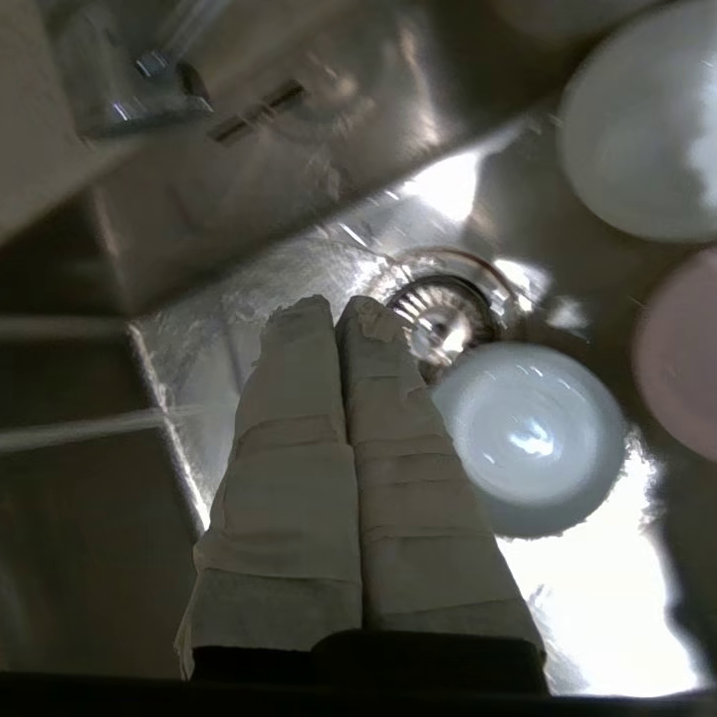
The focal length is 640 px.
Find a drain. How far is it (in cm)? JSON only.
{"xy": [448, 303], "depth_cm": 45.4}
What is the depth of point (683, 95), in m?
0.382
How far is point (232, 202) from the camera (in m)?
0.398
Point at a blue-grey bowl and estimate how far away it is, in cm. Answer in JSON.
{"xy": [526, 432], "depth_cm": 43.5}
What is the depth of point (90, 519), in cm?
44.5
